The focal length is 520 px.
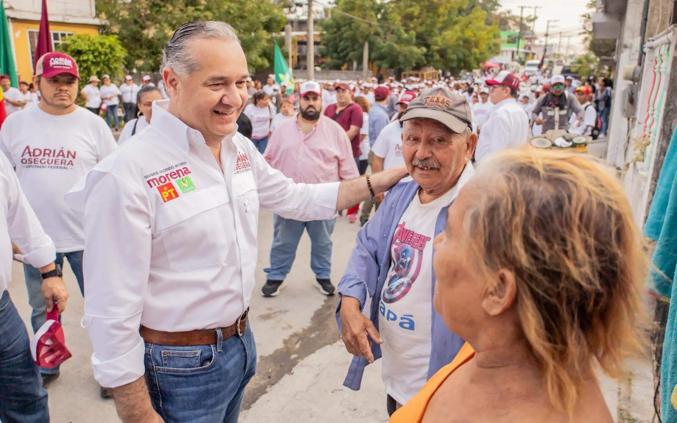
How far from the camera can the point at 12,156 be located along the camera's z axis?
3.39m

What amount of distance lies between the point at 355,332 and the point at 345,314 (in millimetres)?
91

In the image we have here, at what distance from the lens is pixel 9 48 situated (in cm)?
621

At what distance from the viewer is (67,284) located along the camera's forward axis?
17.1 ft

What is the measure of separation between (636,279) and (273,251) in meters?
4.44

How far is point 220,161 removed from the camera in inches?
79.1

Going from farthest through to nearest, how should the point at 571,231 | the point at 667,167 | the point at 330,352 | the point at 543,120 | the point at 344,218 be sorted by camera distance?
the point at 543,120 > the point at 344,218 > the point at 330,352 > the point at 667,167 > the point at 571,231

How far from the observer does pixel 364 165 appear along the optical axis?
8609mm

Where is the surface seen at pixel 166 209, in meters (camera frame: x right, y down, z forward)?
(-0.58, -0.01, 1.73)

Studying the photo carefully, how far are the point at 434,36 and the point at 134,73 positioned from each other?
28.3 meters

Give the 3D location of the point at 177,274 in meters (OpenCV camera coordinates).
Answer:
(-0.56, 0.22, 1.80)

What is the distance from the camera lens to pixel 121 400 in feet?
5.62

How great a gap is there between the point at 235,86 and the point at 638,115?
17.9 ft

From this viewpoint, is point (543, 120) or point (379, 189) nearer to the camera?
point (379, 189)

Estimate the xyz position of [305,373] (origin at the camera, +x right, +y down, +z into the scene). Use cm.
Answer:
(-24, 119, 378)

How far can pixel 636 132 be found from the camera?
225 inches

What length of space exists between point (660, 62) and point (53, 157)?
16.1ft

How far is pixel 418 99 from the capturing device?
216 centimetres

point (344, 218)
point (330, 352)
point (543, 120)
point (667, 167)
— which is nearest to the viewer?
point (667, 167)

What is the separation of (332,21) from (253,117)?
120 feet

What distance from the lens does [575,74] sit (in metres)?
40.0

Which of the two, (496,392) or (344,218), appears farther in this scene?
(344,218)

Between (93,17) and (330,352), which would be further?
(93,17)
